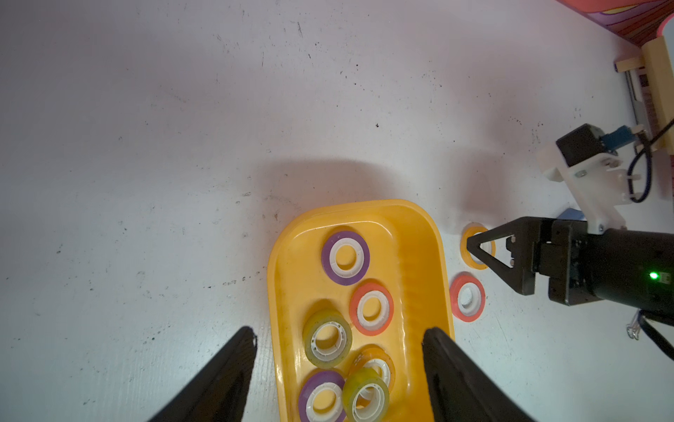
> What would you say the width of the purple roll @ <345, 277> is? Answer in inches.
My estimate is 2.2 inches.
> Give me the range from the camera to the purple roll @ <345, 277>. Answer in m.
The depth is 0.255 metres.
